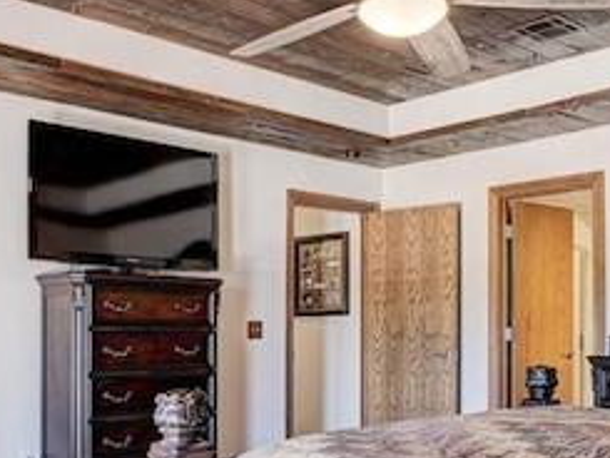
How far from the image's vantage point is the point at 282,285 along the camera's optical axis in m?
5.50

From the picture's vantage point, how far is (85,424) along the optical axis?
154 inches

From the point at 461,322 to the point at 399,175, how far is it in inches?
48.7

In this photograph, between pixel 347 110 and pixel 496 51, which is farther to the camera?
pixel 347 110

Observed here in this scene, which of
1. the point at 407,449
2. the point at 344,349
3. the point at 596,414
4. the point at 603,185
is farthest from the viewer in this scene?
the point at 344,349

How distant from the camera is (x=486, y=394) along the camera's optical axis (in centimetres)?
542

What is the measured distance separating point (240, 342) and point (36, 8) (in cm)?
230

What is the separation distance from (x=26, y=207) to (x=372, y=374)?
9.15 feet

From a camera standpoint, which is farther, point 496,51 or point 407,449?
point 496,51

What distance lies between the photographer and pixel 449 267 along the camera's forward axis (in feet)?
18.7

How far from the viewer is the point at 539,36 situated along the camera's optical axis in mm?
4299

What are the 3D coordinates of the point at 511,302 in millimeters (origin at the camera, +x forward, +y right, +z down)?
(5551, 1388, 501)

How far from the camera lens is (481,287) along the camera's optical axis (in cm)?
555

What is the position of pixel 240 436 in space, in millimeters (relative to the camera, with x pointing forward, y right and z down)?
(5194, -409, 1323)

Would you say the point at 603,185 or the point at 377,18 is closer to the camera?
the point at 377,18

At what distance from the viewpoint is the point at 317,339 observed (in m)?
6.50

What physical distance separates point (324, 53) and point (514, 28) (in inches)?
39.9

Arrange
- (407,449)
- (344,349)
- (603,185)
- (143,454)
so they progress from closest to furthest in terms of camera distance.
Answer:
(407,449), (143,454), (603,185), (344,349)

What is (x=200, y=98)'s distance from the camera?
454 centimetres

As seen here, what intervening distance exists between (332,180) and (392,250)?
2.19ft

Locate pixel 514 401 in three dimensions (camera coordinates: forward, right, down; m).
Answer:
(5.51, 1.41, 1.17)

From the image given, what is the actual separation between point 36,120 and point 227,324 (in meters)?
1.67

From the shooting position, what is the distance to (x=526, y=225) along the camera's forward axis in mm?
5710
